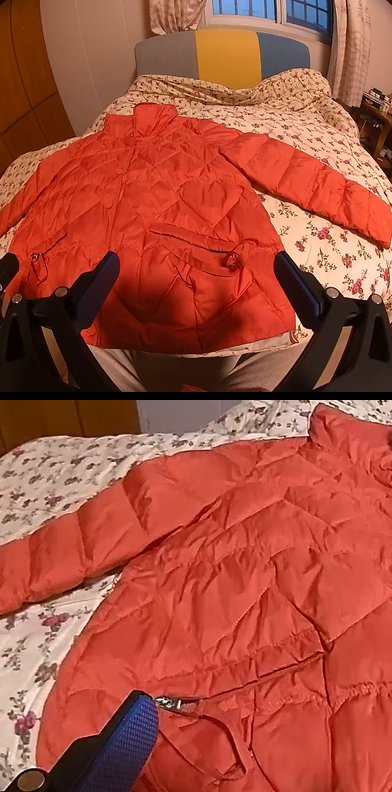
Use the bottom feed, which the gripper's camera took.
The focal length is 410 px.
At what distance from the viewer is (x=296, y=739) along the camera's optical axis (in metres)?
0.216

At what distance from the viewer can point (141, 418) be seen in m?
1.786

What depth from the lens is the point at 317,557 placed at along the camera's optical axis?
0.317m

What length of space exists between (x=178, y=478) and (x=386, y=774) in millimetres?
385

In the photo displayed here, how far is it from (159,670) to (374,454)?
373 mm

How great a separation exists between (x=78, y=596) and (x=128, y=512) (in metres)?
0.104

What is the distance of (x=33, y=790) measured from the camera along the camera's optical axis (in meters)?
0.074

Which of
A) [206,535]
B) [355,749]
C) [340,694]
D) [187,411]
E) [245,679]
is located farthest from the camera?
[187,411]

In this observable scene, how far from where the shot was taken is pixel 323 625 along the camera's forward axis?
0.875ft

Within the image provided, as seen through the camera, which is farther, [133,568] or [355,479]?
[355,479]

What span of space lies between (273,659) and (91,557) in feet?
0.737

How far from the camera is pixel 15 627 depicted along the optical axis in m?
0.396

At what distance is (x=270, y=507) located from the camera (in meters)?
0.392

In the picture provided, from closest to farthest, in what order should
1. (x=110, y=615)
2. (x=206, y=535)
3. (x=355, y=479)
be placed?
(x=110, y=615), (x=206, y=535), (x=355, y=479)

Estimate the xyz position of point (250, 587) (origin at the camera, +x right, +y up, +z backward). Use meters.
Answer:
(0.042, 0.006, -0.315)

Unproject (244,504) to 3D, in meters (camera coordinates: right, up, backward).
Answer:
(0.047, 0.092, -0.403)

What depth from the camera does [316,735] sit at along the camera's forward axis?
8.34 inches

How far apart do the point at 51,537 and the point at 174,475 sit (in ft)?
0.532

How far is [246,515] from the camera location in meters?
0.391

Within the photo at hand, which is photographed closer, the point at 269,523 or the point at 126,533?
the point at 269,523

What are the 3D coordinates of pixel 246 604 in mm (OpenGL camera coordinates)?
(38, -7, -307)

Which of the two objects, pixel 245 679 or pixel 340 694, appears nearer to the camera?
pixel 340 694

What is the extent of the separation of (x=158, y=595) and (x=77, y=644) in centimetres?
7.9
